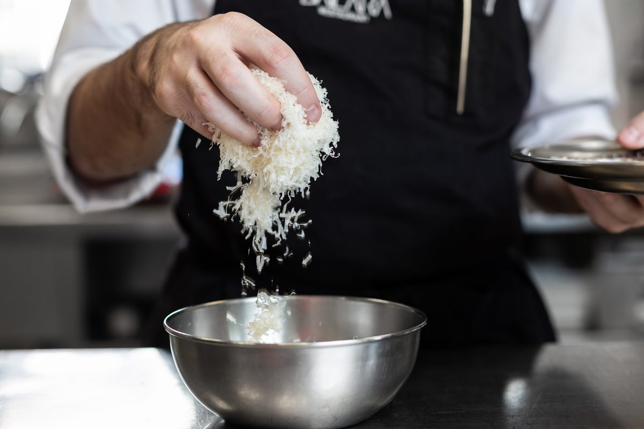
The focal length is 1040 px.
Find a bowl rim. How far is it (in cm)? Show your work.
Position in the image: (302, 342)
Edge pixels: (167, 329), (425, 323)
Apparent size = √((425 - 167)² + (329 - 323)²) = 258 px
Real size ≈ 18.5 cm
Depth = focal length · real size / apparent size = 1040 · 18.5 / 258 = 74.6 cm
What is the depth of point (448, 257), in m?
1.12
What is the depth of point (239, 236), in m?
1.08
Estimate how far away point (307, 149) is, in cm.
81.0
